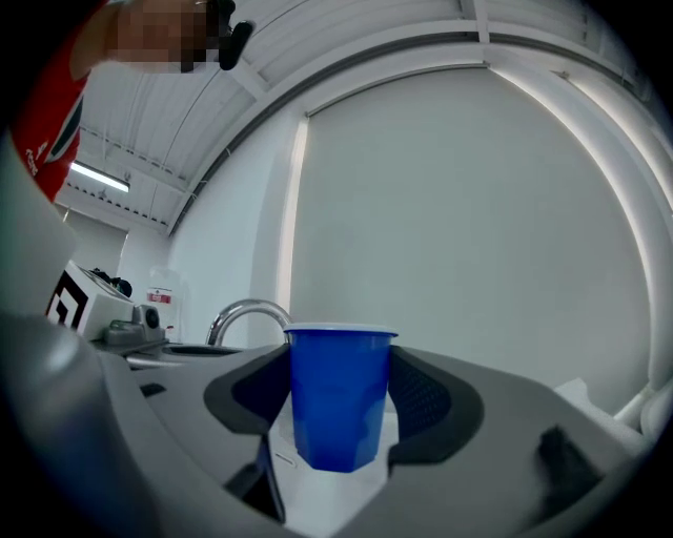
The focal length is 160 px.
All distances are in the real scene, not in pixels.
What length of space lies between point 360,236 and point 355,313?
0.249 m

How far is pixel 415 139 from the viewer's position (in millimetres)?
509

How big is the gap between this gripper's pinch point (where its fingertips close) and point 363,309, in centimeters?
36.3

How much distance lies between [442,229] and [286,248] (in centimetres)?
56.9

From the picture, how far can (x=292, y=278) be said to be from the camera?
2.006 ft

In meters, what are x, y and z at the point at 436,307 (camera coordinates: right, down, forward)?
(0.255, 0.099, 0.364)

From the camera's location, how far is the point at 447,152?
0.436 metres

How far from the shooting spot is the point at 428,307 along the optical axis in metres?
0.373

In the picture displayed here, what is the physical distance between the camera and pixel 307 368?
0.070m

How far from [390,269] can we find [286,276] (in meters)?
0.396

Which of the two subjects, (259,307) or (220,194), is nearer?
(259,307)

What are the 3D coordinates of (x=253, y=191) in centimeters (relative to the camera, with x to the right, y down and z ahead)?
(-40.3, -37.2, 66.2)

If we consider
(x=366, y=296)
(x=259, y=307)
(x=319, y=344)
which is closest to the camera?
(x=319, y=344)

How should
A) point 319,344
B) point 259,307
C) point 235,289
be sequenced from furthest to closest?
point 235,289 > point 259,307 > point 319,344

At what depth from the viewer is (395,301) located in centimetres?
41.8

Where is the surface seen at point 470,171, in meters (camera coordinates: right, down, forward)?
(0.443, -0.326, 0.386)

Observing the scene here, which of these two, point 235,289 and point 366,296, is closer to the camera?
point 366,296

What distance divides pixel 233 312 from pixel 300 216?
0.568 meters

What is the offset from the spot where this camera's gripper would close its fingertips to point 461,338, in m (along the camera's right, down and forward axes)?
(0.313, 0.120, 0.210)

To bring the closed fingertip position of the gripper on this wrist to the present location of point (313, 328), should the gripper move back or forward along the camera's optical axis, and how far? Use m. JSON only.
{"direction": "back", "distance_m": 0.036}

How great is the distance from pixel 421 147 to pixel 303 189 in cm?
56.1

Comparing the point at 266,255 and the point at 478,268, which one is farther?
the point at 266,255

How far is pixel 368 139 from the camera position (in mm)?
626

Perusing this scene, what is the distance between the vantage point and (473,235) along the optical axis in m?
0.356

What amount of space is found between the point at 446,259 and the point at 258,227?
627 millimetres

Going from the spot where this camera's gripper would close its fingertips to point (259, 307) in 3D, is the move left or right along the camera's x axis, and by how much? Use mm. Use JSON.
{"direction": "left", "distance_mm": 116}

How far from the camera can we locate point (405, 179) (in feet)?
1.615
